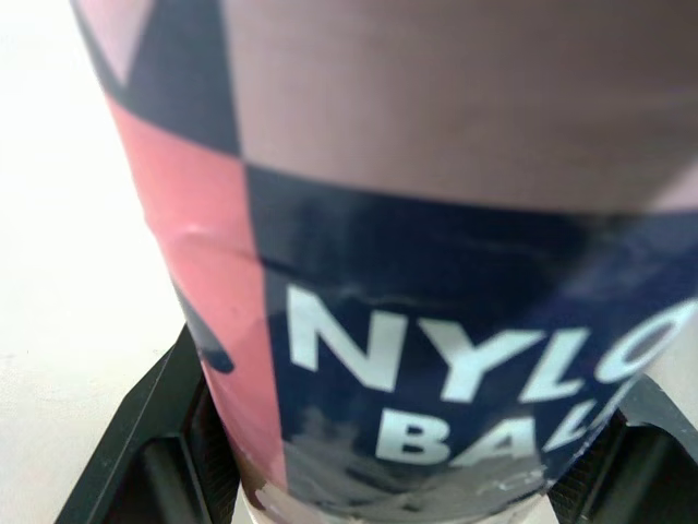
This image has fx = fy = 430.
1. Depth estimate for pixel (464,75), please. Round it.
About 3 centimeters
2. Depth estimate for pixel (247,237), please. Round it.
About 4 centimeters
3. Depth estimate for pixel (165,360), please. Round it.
About 7 centimeters
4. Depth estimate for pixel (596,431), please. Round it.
About 6 centimeters
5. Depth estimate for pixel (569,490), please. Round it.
About 6 centimeters
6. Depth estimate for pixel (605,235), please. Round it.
About 4 centimeters
